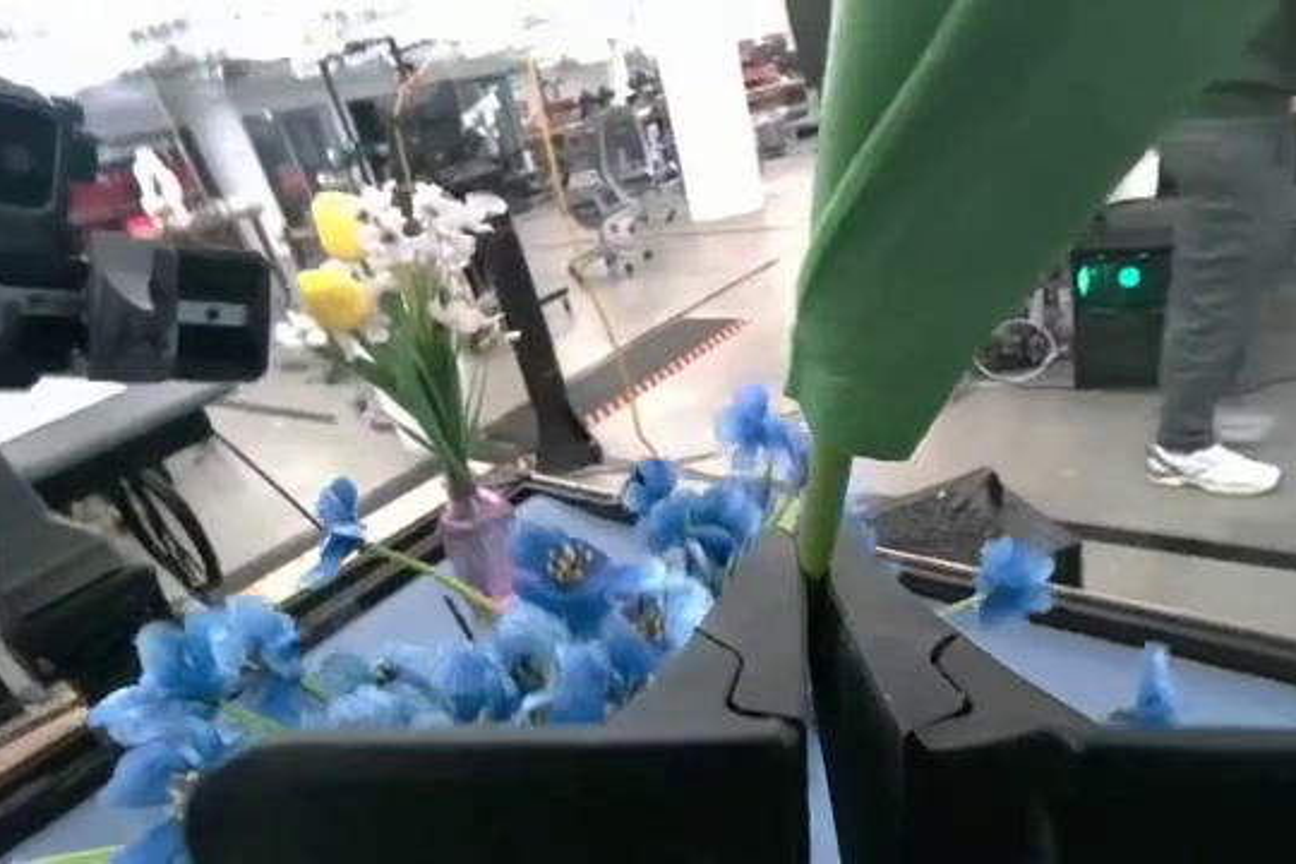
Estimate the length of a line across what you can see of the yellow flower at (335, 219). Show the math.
Actual size ~ 4.3 cm
Edge pixels: (333, 192), (339, 257)
Size in pixels = sqrt((339 - 333)**2 + (257 - 192)**2) = 65 px
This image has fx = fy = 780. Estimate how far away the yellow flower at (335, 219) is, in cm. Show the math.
Depth = focal length * actual size / size in pixels = 780 * 4.3 / 65 = 51.6 cm
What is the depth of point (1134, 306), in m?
2.475
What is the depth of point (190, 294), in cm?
33.9
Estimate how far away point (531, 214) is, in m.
4.760
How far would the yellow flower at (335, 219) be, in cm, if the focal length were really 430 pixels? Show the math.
Depth = focal length * actual size / size in pixels = 430 * 4.3 / 65 = 28.4 cm
